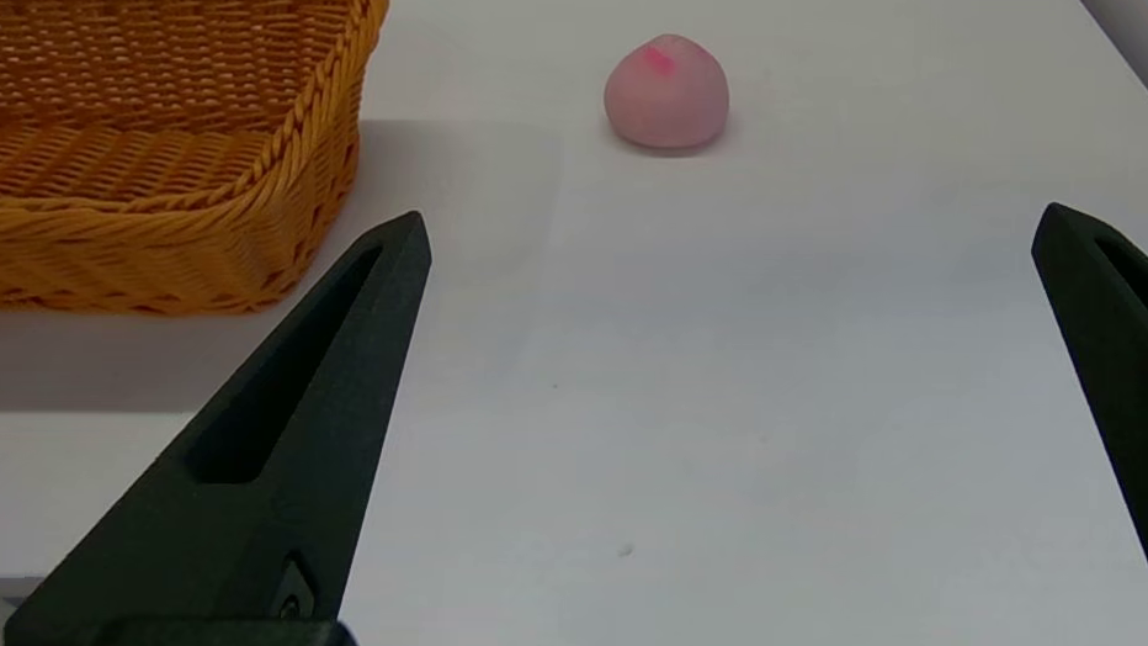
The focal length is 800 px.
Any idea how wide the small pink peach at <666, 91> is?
2.6in
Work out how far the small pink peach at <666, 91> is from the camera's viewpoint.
15.5in
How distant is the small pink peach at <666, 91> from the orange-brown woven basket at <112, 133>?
12.4in
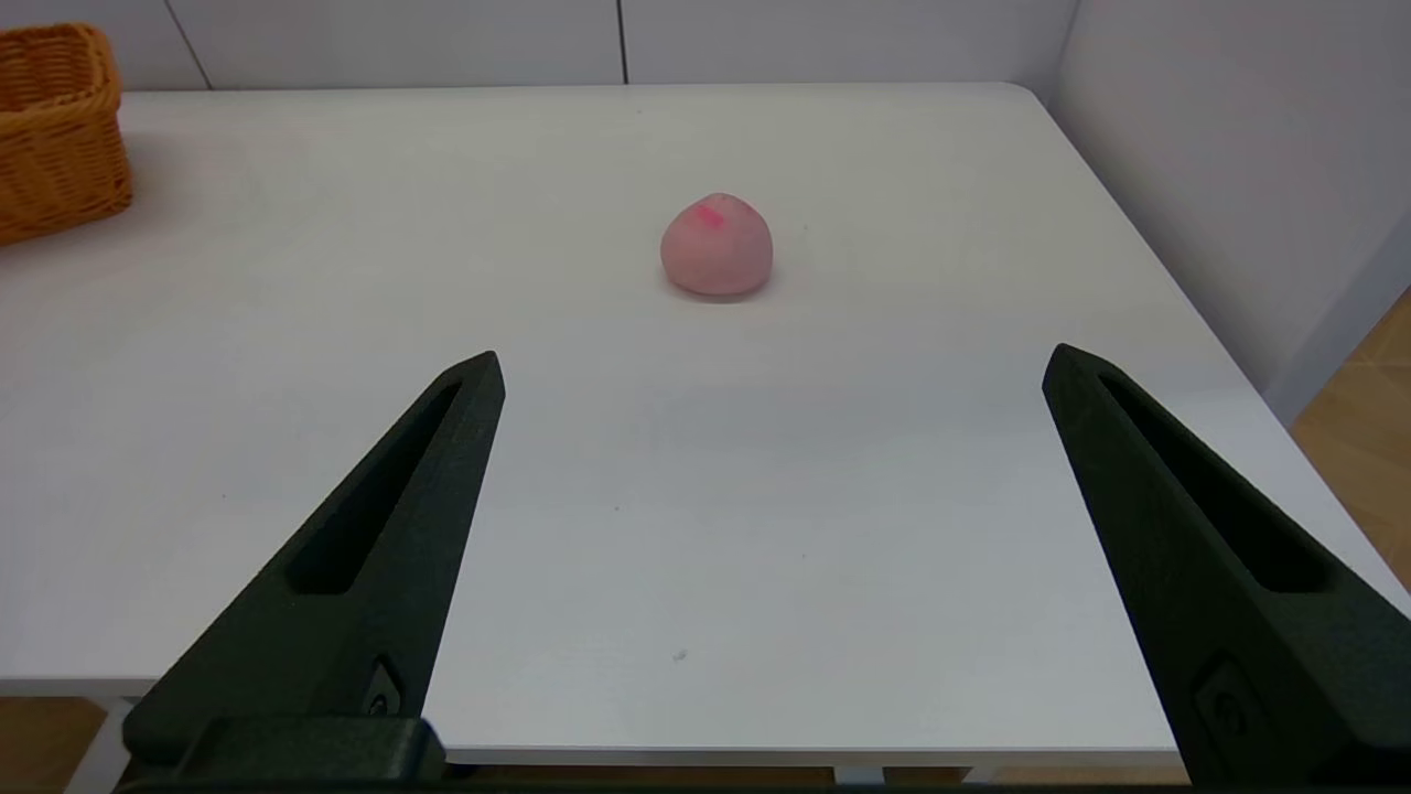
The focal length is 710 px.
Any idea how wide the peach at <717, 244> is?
2.5in
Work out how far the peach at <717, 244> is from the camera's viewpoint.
15.5in
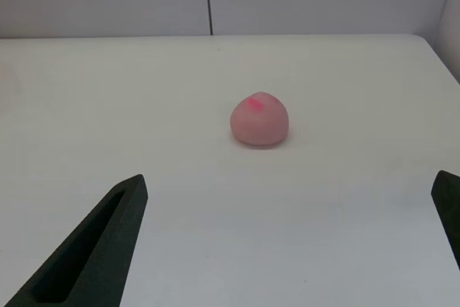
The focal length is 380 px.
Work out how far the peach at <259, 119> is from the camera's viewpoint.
15.5in
